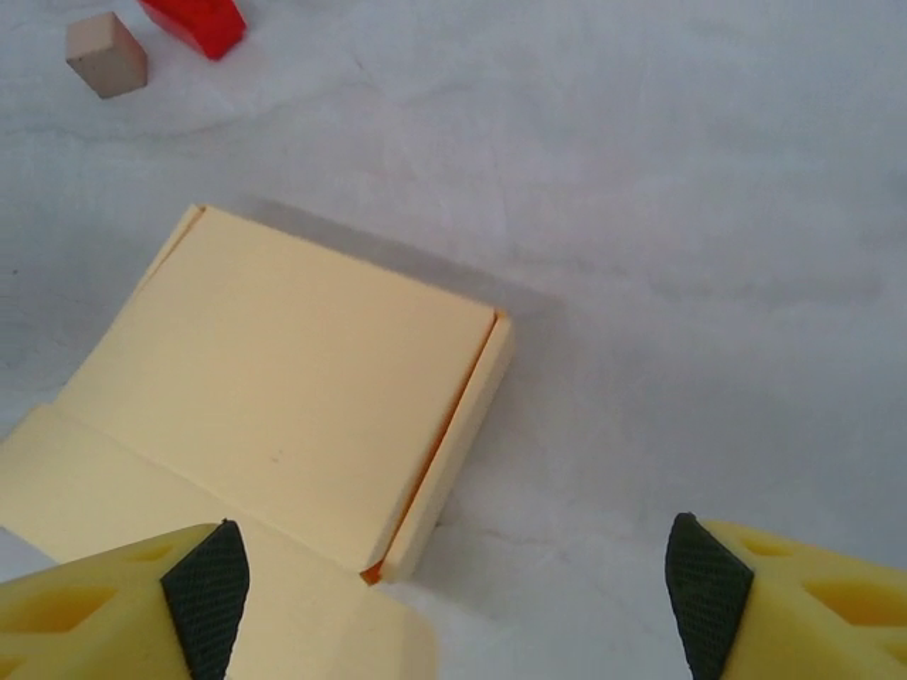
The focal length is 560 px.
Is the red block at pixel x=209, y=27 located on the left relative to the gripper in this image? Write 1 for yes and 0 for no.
1
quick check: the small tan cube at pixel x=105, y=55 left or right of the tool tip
left
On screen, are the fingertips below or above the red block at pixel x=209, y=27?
below
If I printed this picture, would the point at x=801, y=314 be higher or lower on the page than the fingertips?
higher
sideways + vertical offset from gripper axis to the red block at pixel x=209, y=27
left 14.1 cm, then up 9.5 cm
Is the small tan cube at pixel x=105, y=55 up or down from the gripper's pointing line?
up
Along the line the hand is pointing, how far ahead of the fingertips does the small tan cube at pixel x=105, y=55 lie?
28.7 cm
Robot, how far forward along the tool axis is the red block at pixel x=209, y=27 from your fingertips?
29.9 cm
